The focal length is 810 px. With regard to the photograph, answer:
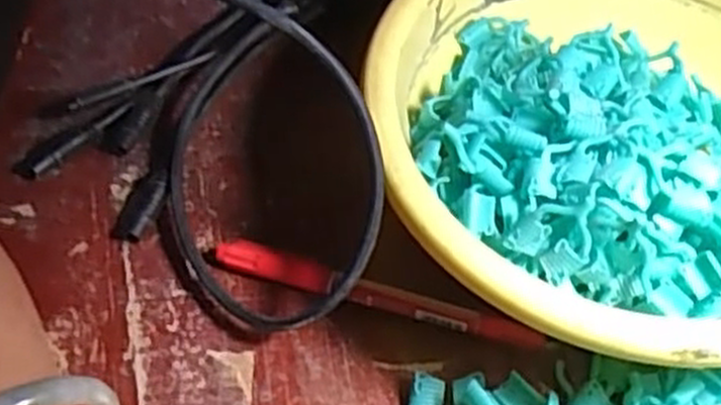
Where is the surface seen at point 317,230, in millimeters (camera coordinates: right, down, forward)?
(-18, 12, 367)

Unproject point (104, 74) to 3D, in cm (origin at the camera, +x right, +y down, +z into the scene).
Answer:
(-13.1, -6.8, 44.1)

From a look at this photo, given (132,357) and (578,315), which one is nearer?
(578,315)

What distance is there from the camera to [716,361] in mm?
260

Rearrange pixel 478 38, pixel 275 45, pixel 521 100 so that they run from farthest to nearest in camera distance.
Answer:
pixel 275 45
pixel 478 38
pixel 521 100

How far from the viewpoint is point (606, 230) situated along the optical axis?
286mm

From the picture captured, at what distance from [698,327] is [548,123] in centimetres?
10.6

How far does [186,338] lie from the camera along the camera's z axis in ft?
1.15

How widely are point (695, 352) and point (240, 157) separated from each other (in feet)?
0.76

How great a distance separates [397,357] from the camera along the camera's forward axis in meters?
0.34

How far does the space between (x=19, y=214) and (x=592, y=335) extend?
0.851ft

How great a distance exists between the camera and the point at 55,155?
401mm

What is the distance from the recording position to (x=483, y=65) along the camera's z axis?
0.39 meters

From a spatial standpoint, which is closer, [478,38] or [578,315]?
[578,315]

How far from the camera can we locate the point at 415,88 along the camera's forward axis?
37.0 cm

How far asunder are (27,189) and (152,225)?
0.06m

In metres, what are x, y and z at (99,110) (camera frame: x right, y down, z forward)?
(-0.126, -0.047, 0.416)

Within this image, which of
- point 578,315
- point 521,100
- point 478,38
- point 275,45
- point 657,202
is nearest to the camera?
point 578,315

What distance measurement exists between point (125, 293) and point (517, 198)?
0.560ft

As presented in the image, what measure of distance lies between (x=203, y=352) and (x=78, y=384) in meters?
0.08

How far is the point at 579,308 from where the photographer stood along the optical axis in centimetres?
27.1

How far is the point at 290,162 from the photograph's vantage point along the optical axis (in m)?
0.40

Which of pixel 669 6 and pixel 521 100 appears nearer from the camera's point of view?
pixel 521 100
